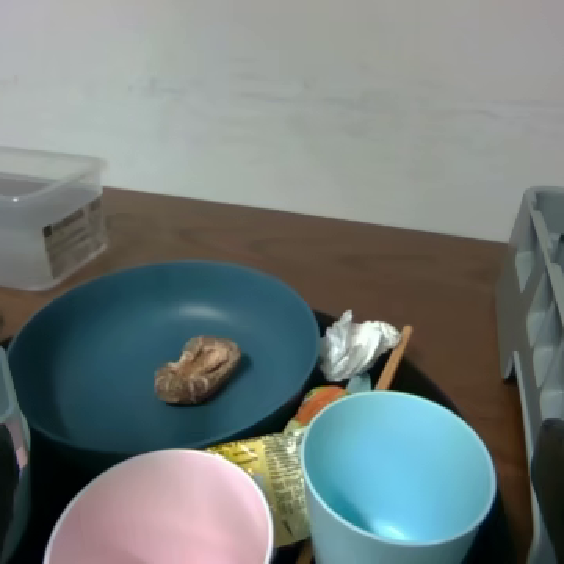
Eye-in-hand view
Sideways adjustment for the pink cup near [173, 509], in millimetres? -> Left by 43 millimetres.
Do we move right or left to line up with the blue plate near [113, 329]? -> Left.
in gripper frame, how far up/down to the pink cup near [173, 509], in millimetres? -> Down by 105 millimetres.
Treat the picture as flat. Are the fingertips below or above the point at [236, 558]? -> Above.
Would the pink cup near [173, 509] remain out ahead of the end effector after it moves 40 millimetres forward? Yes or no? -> Yes.
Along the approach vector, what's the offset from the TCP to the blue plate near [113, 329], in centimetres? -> 27.5 centimetres.
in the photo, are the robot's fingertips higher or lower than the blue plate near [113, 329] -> Lower.
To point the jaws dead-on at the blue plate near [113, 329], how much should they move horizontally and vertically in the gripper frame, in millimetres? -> Left by 128 millimetres, down by 131 millimetres.
